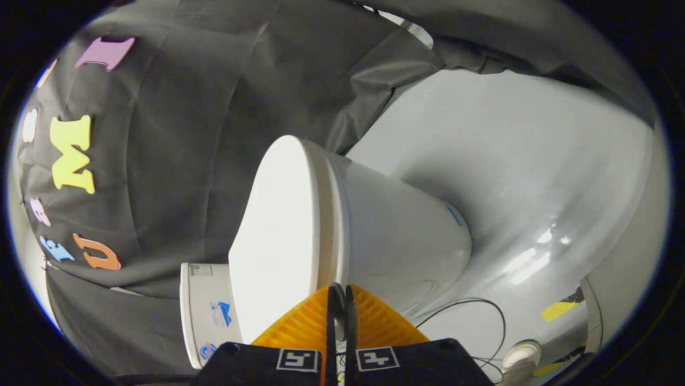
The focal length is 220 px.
In this picture, how far from the camera is pixel (523, 214)?
A: 351 mm
B: 162 mm
C: 75 mm
A
Distance from camera: which is greater, pixel (272, 60) or the white cistern at (206, 312)?
A: pixel (272, 60)
B: the white cistern at (206, 312)
A
How far is it from the white cistern at (206, 312) over to pixel (492, 303)?
A: 654 mm
B: 1269 mm
A
Could you figure out which of pixel (198, 253) and pixel (492, 303) is farther away?
A: pixel (492, 303)
B: pixel (198, 253)
B
Give an estimate of the distance between pixel (523, 214) and the glossy grey floor at (516, 153).
A: 161 mm
B: 303 mm
A
In this picture, how far from the camera is pixel (434, 156)?
A: 2610 mm
B: 1591 mm
C: 591 mm
D: 969 mm
C
Can you tell how far the glossy grey floor at (516, 153) is from the camera?
A: 388 mm
B: 211 mm
A
I need to know if pixel (243, 169) is closer than 2100 mm to the camera.
A: Yes
B: No
A
